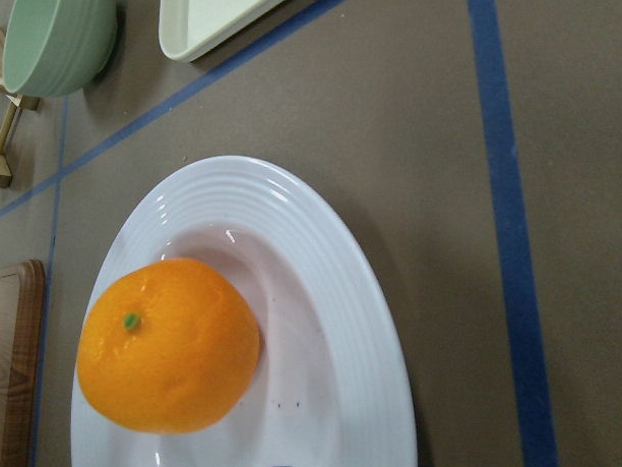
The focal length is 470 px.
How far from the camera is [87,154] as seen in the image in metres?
0.40

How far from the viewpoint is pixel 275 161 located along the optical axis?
0.783 feet

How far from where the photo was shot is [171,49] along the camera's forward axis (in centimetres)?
30.0

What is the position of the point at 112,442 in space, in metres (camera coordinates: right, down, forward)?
(-0.106, 0.111, 0.249)

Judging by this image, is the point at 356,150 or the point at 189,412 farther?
the point at 356,150

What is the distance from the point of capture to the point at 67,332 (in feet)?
1.23

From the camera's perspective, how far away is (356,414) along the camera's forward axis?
150 mm

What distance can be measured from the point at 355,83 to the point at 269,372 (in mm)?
135

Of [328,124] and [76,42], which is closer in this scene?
[328,124]

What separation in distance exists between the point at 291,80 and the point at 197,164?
66 mm

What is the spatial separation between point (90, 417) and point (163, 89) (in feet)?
0.71

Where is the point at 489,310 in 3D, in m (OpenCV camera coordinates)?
(0.059, 0.026, 0.156)

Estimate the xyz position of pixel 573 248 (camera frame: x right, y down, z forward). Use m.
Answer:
(0.080, 0.005, 0.142)

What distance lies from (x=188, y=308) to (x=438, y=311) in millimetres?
95

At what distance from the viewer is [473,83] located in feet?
0.57

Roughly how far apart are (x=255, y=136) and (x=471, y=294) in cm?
14.4

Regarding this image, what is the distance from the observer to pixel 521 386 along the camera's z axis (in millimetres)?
146

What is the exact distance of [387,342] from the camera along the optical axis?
0.14 meters

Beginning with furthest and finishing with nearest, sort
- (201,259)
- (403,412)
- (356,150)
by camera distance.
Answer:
(201,259) → (356,150) → (403,412)

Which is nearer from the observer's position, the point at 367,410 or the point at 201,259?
the point at 367,410

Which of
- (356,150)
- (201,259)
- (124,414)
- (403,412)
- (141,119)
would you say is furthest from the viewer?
(141,119)

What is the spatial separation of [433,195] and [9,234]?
501 millimetres

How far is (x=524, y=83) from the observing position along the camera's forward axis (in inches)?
6.29
